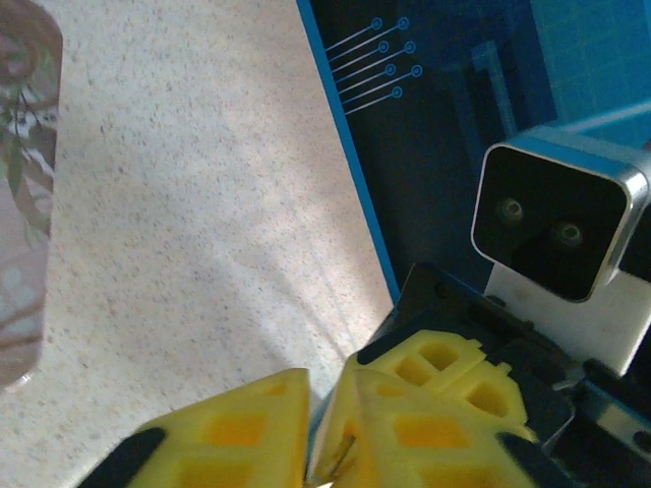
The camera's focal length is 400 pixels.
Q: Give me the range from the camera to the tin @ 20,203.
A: About 16.5 centimeters from the camera.
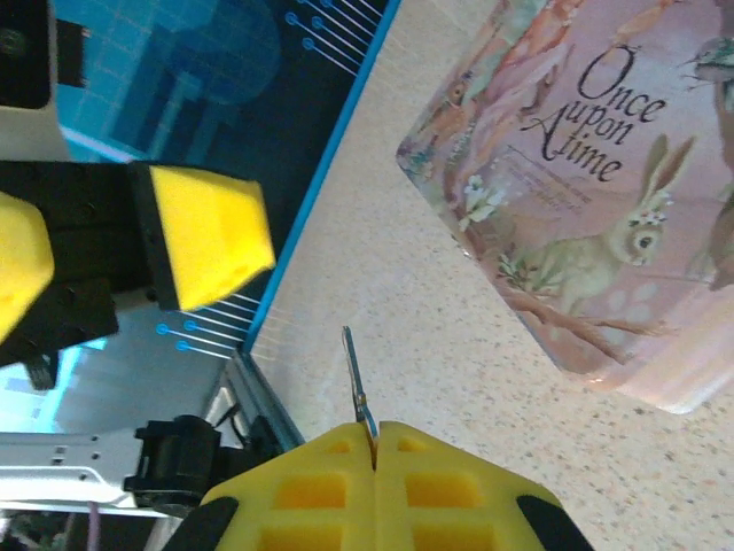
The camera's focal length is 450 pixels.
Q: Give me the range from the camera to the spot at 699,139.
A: About 16.5 centimeters from the camera.
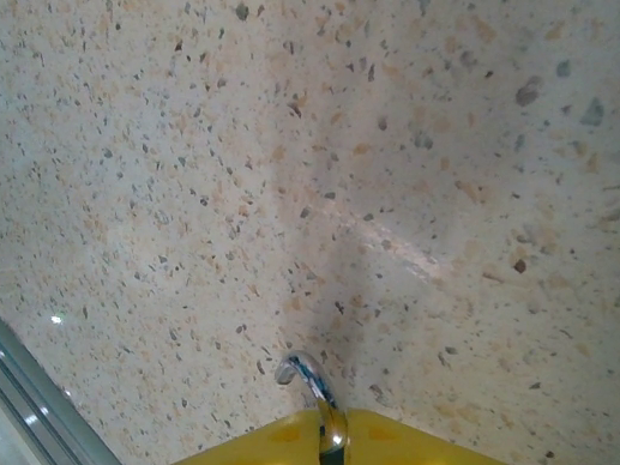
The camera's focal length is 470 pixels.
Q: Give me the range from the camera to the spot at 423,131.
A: About 8.3 centimeters from the camera.
